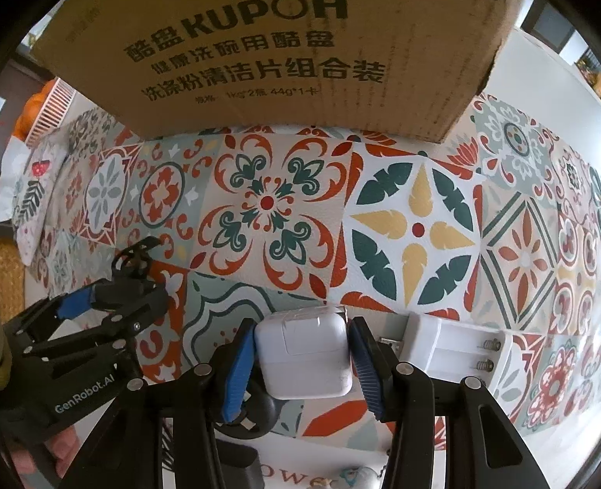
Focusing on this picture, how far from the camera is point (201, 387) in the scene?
0.060 metres

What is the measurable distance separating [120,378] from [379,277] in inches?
5.61

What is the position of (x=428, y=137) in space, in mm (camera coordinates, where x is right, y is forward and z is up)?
(78, 122, 67)

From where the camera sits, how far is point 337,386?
93 mm

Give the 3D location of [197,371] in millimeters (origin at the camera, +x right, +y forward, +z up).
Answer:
(-35, 68, -43)

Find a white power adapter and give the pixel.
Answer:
(305, 354)

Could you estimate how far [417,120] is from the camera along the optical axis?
0.354 feet

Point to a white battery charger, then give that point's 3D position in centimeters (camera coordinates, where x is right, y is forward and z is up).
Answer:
(459, 349), at (9.5, 10.9, -6.1)

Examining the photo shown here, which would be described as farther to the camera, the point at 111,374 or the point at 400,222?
the point at 400,222

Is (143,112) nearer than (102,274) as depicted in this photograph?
Yes

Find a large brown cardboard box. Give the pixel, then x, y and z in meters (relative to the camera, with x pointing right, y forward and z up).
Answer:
(283, 57), at (-0.008, 0.081, 0.082)

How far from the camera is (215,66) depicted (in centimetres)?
8.7

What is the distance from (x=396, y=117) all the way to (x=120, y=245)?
0.223 m

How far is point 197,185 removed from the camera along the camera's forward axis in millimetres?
153

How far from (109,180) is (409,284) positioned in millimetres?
272

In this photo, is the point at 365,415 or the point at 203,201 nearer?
the point at 365,415

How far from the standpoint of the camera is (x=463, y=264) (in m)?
0.119

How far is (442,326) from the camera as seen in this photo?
11.0cm

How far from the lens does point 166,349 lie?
14.4 centimetres

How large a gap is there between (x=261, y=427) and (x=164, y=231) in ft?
0.475
